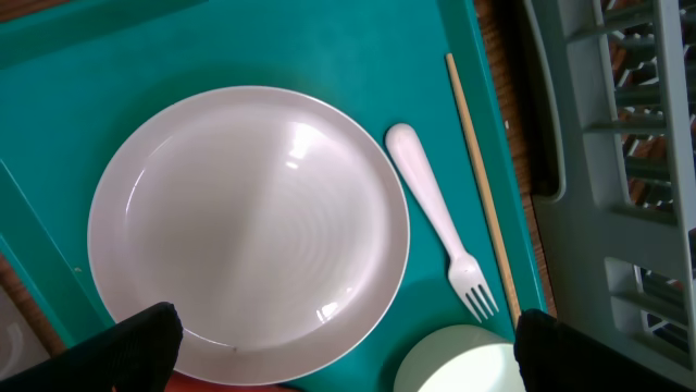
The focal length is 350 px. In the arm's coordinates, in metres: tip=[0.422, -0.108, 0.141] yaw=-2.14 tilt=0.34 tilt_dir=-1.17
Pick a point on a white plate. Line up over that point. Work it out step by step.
White plate: at (250, 216)
Going straight down, the gripper lands at: (304, 212)
Offset right in the image ≈ -0.034 m
Offset up in the image ≈ -0.002 m
Image right, in the arm's axes = (cos(yaw), sin(yaw)) = (cos(-2.14), sin(-2.14)) = (-0.539, -0.842)
Image up, in the arm's axes = (-sin(yaw), cos(yaw)) = (0.842, -0.539)
Move = offset right · image right + offset up · image up = -0.034 · (-0.539, -0.842) + (-0.002) · (0.842, -0.539) = (0.017, 0.030) m
New position = tip + move = (0.422, -0.108) + (0.017, 0.030) = (0.439, -0.078) m
Distance to move = √(0.017² + 0.030²) = 0.034 m
Already lined up (within 0.02 m)? 0.034 ≥ 0.02, so no
